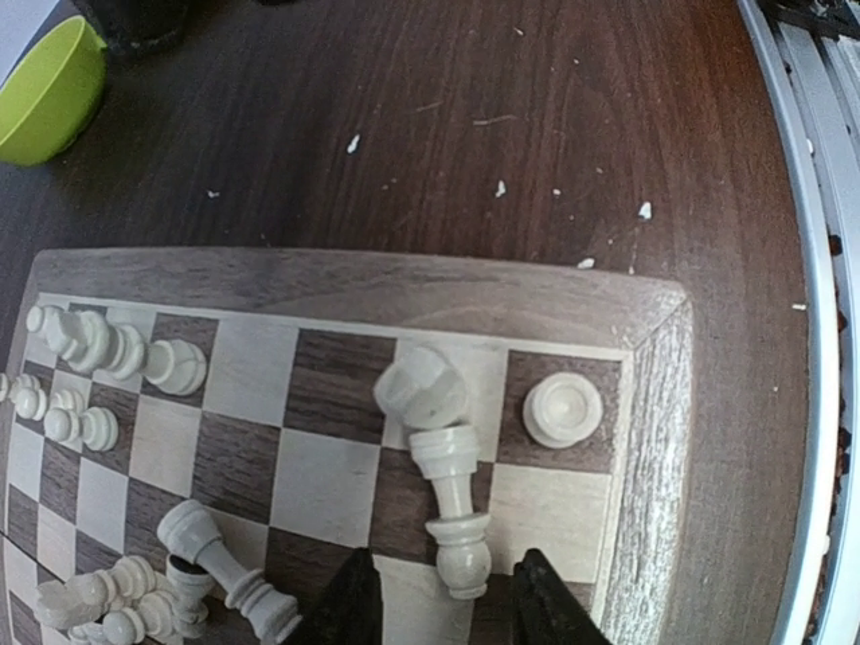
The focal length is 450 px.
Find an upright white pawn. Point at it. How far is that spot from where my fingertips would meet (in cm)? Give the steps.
Where the fingertips would meet: pixel (447, 570), depth ≈ 9.3 cm
Upright white pawn: pixel (561, 409), depth ≈ 8.4 cm
Ahead = object depth − fingertip depth = 8.4 − 9.3 = -0.9 cm
Right of the fingertips ≈ 2.2 cm
Down from the fingertips ≈ -3.9 cm
Distance = √(ahead² + right² + down²) = √((-0.9)² + 2.2² + (-3.9)²) = 4.6 cm
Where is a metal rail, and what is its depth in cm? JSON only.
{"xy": [806, 202], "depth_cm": 13.7}
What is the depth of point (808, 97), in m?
0.146
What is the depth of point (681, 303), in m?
0.114
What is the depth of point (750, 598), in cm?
11.1
